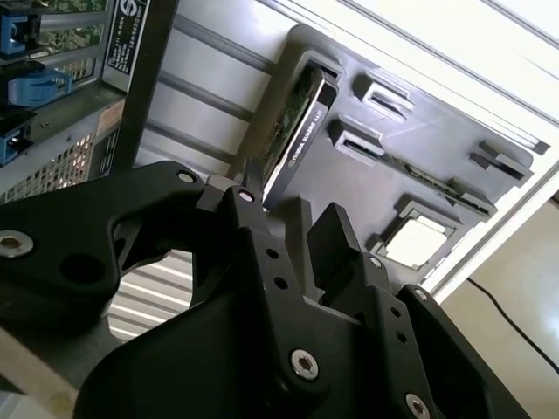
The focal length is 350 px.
1. Please determine how far apart the point at (527, 230) and the point at (420, 44) are. In metres, please. Return JSON.
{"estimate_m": 1.443}
2. How far from the point at (279, 240) is the point at (276, 32) in metres? Return JSON.
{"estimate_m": 0.189}
3. Estimate the true distance between the point at (533, 102) and the point at (369, 23). In metres, please. Return JSON.
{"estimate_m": 0.140}
4. Depth estimate for the point at (533, 102), please. In metres, please. Return JSON.
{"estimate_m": 0.256}
5. camera to the point at (276, 32) distance pls
In metres, please. Return JSON.
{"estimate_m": 0.233}
6. Tell me which of the point at (279, 240) and the point at (420, 44) sits nearer to the lens. Return JSON.
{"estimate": "point at (279, 240)"}
7. the point at (527, 230) further than 0.6 m from cam
Return JSON.
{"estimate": true}
8. Give me the range from the camera to the point at (483, 22). In metres, please. Return JSON.
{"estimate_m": 0.229}
